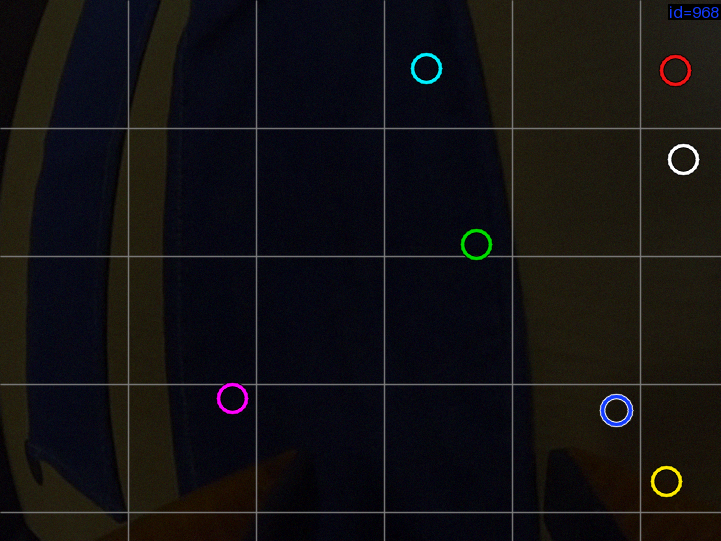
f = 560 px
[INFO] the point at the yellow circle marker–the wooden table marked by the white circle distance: 10.0 cm
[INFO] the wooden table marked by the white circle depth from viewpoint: 12.6 cm
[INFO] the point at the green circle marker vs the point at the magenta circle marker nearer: The point at the green circle marker
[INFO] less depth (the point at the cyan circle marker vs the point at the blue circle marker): The point at the blue circle marker
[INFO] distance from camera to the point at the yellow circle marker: 12.3 cm
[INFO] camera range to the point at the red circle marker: 12.8 cm
